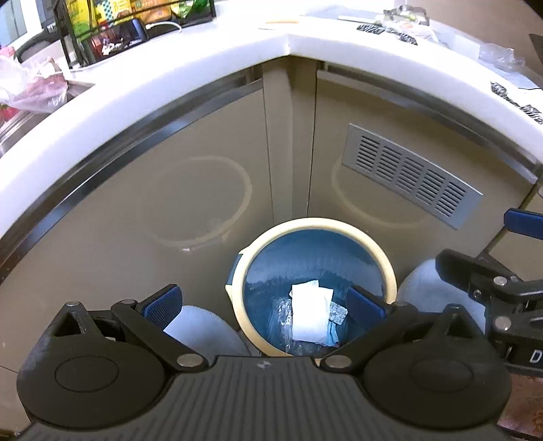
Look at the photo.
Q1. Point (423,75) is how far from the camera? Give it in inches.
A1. 8 in

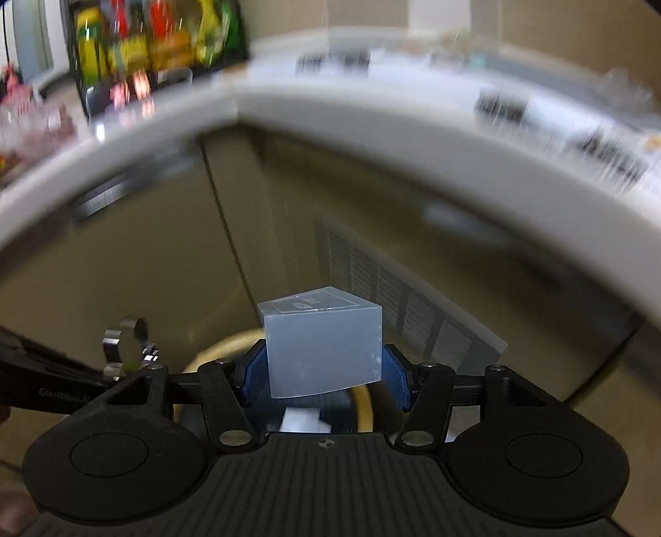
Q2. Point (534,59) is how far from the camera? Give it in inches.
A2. 16 in

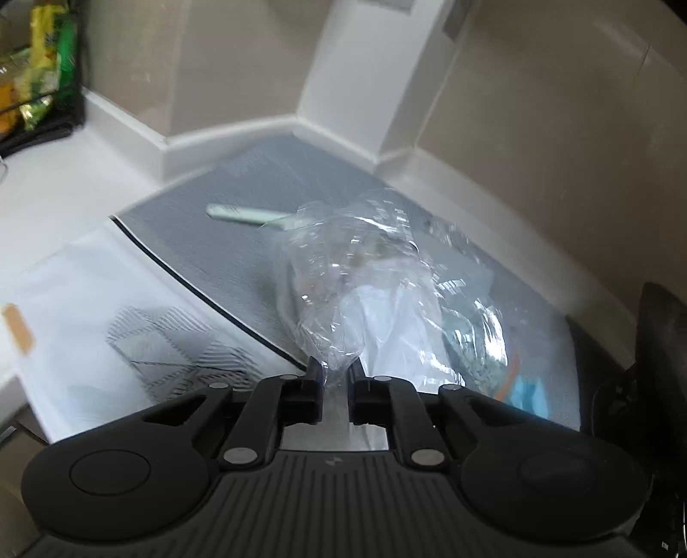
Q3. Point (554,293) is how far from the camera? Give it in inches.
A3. 18 in

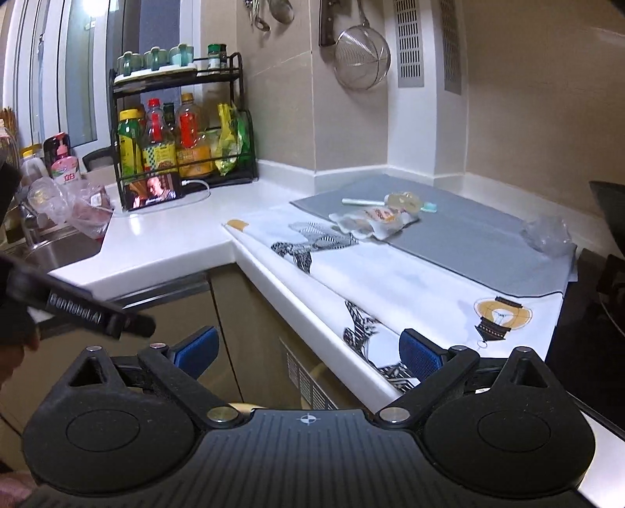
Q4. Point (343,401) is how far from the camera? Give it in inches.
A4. 12 in

